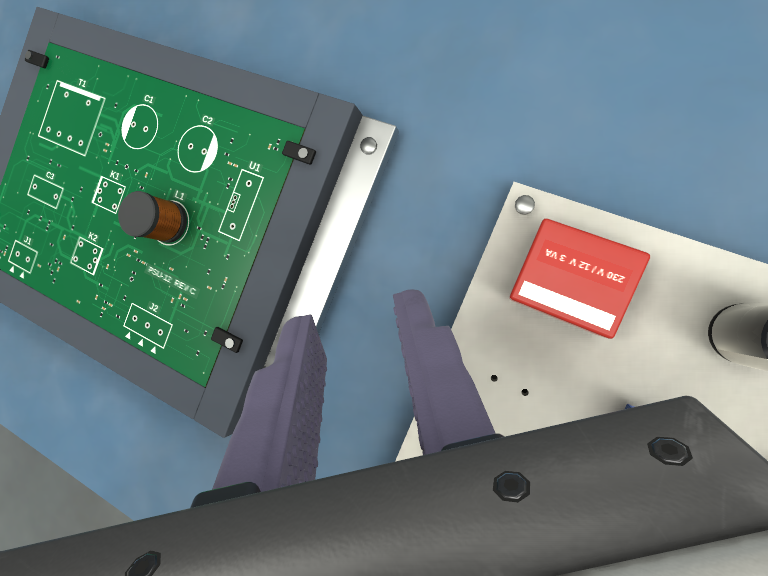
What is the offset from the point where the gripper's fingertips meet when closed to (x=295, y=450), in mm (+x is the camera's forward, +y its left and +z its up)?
(-57, 11, -22)

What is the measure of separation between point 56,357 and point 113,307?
83 mm

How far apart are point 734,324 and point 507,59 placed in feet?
0.520

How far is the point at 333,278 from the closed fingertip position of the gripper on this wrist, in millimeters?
83

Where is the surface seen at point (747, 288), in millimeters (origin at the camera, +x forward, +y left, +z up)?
(175, -150, 0)

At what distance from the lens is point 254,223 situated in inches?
9.03

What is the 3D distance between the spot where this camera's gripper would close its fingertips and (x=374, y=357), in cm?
8.2

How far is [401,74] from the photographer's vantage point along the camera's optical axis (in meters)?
0.233

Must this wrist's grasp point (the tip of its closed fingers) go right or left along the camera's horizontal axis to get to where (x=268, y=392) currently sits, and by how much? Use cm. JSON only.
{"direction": "left", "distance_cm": 2.1}

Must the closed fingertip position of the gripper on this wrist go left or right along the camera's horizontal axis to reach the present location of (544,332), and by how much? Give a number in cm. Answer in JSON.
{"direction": "right", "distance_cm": 8.3}

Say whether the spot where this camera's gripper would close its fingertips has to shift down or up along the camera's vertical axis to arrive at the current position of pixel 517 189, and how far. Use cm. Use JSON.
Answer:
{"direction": "up", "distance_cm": 6.1}

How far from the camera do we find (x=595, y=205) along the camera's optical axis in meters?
0.203

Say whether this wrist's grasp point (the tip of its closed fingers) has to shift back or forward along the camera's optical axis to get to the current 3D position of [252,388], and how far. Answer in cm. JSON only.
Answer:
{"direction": "back", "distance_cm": 3.9}

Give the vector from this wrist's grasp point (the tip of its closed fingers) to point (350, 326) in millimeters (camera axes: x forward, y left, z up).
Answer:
(83, 10, -7)

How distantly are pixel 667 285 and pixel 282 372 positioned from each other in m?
0.166

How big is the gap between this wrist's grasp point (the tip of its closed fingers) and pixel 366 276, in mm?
84

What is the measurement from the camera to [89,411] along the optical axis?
11.12 inches

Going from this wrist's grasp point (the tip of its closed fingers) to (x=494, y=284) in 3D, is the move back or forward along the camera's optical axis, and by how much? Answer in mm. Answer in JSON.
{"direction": "forward", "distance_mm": 51}

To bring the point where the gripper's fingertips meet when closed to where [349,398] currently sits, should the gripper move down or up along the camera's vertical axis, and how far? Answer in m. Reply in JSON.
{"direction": "down", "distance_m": 0.047}

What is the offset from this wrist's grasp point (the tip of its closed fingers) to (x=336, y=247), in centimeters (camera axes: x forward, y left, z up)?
(7.9, 1.7, 3.6)
